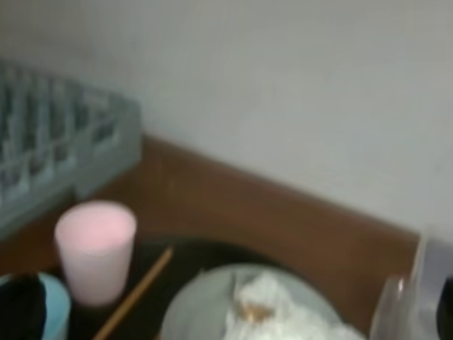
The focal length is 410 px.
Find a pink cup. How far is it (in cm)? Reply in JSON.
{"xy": [94, 233], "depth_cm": 43.5}
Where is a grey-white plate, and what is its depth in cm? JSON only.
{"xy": [199, 308], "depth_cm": 44.4}
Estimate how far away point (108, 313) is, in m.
0.43
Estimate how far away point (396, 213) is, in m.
0.65
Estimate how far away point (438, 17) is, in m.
0.53
